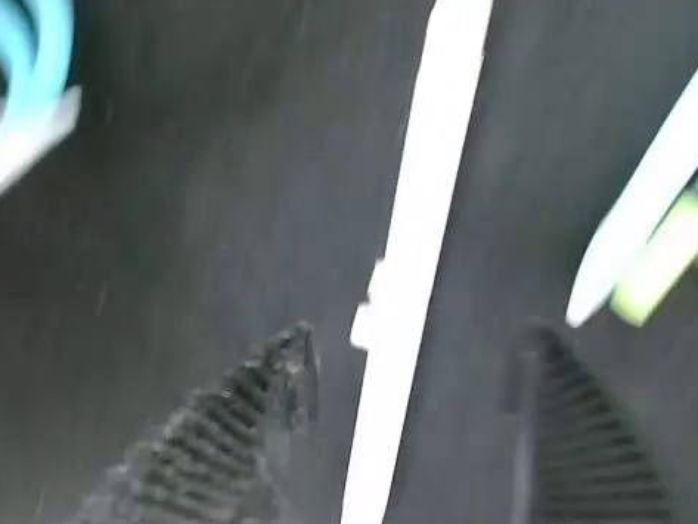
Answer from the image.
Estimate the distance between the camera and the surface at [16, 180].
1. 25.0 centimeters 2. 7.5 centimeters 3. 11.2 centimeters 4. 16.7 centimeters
4
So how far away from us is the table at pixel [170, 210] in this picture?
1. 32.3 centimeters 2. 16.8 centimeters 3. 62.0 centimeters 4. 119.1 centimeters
2
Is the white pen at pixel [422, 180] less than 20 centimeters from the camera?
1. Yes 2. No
1
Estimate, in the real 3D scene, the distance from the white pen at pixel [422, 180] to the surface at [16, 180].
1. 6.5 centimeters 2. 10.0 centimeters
2
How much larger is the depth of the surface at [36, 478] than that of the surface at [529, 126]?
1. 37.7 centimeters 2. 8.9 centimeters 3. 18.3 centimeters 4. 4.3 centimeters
4
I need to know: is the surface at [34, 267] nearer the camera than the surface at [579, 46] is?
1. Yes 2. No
2
